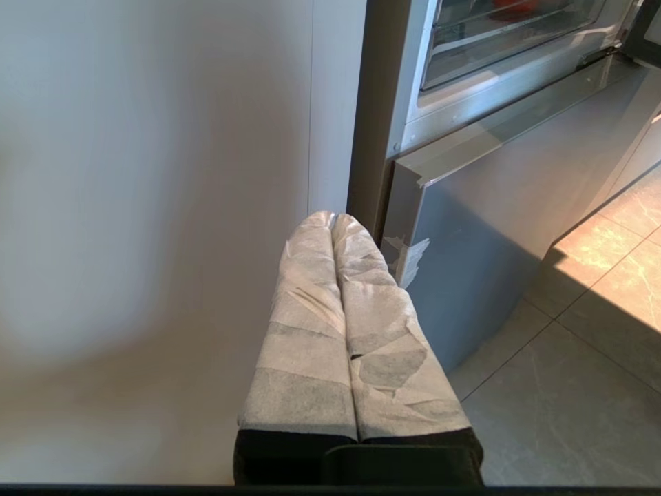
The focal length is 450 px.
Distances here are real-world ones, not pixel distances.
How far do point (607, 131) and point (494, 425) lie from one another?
71.4 centimetres

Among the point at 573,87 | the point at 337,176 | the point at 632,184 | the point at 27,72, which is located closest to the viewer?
the point at 27,72

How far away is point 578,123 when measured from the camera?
0.749 m

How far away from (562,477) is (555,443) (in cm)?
8.4

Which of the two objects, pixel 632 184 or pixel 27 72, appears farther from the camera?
pixel 632 184

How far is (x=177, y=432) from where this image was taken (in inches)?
25.61

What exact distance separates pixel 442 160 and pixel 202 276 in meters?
0.318

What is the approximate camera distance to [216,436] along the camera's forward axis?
74.2cm

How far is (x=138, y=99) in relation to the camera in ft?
1.054

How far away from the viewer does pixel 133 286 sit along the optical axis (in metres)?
0.423

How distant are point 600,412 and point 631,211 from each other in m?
0.893

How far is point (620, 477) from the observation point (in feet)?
3.520

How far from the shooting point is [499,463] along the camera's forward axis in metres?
1.082

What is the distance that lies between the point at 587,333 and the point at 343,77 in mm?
1239

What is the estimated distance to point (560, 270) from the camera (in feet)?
5.020

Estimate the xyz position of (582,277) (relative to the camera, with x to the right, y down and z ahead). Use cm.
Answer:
(80.1, 9.7, 151.3)

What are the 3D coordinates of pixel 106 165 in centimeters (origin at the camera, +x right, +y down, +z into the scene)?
(-17.4, -6.4, 33.3)

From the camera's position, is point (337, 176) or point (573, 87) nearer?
point (337, 176)

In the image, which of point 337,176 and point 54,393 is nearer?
point 54,393

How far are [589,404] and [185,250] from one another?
1182 mm

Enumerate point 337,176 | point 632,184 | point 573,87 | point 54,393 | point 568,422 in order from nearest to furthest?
point 54,393 < point 337,176 < point 573,87 < point 568,422 < point 632,184

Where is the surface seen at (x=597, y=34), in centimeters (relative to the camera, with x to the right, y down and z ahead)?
(44.0, -35.3, 78.9)

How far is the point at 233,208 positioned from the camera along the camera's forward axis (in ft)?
1.484
